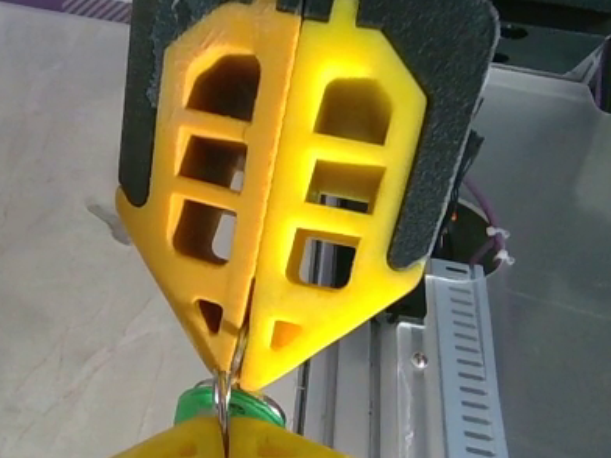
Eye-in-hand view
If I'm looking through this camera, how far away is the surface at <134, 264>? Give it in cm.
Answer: Depth: 45.2cm.
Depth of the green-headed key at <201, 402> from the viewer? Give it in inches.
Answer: Around 4.3in.
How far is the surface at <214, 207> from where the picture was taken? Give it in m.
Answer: 0.099m.
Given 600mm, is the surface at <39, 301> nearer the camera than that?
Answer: yes
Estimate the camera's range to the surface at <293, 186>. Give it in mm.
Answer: The camera is 91mm from the surface at <293, 186>.
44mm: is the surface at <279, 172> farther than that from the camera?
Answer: yes
